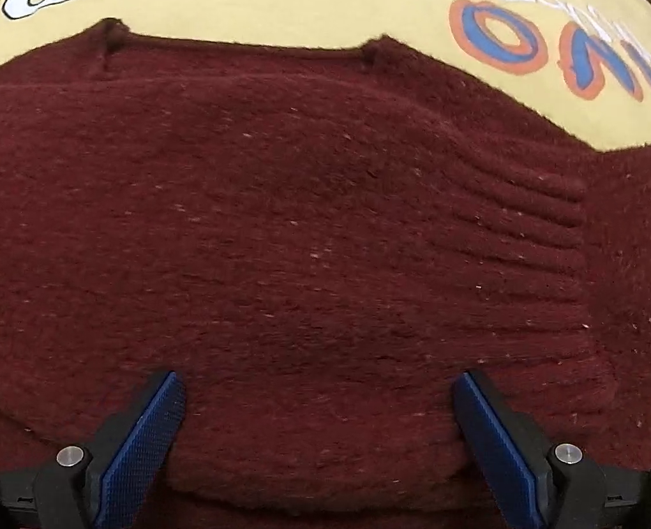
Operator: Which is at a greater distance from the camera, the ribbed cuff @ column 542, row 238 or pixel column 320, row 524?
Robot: The ribbed cuff @ column 542, row 238 sits farther back.
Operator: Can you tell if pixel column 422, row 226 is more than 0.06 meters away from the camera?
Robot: Yes
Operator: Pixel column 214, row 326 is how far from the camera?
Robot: Around 0.113 meters.
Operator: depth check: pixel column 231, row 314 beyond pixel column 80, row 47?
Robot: No
